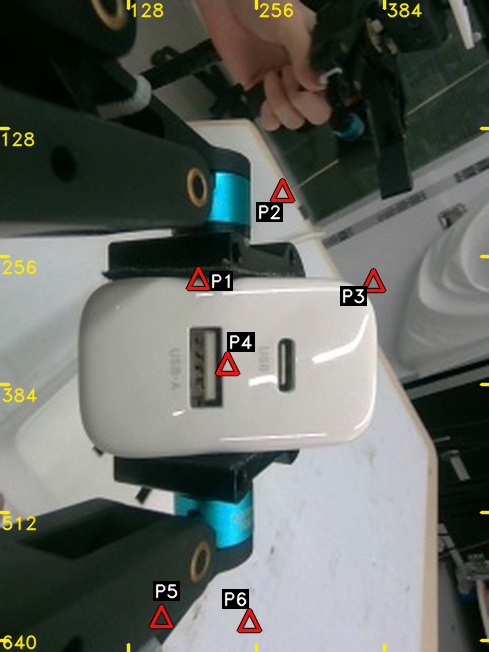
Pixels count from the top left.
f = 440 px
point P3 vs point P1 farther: point P3
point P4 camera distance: 8.6 centimetres
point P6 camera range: 25.1 centimetres
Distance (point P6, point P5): 22.2 centimetres
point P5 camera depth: 6.7 centimetres
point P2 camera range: 55.0 centimetres
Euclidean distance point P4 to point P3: 189.0 centimetres
